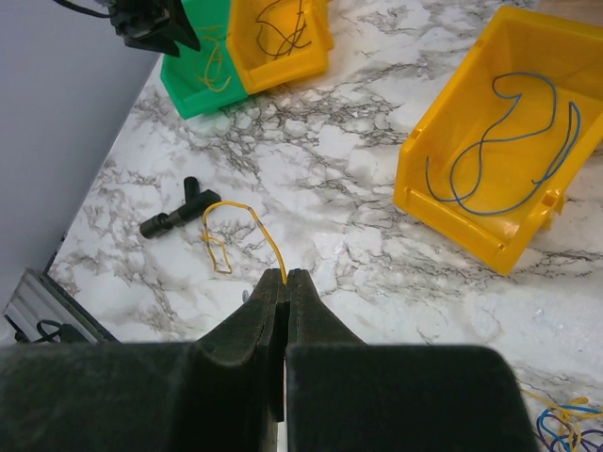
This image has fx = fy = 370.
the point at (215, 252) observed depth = 19.1 in
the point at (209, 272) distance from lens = 18.8 in
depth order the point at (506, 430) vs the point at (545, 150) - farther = the point at (545, 150)
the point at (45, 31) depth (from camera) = 23.7 in
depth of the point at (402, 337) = 13.5 in
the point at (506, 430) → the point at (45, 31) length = 31.4 in
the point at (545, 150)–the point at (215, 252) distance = 15.0 in
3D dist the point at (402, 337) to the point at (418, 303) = 1.4 in
